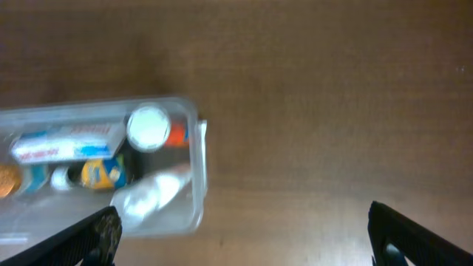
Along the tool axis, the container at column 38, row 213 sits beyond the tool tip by 18.8cm.
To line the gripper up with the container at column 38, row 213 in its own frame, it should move 28.3cm to the left and 17.8cm down.
